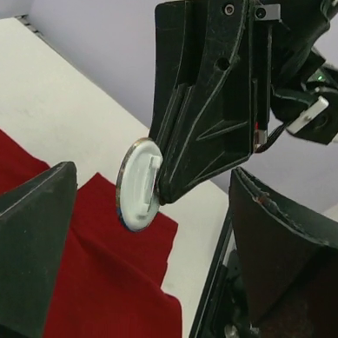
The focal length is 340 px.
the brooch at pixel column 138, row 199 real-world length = 4.2cm
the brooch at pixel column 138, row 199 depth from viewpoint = 15.5cm
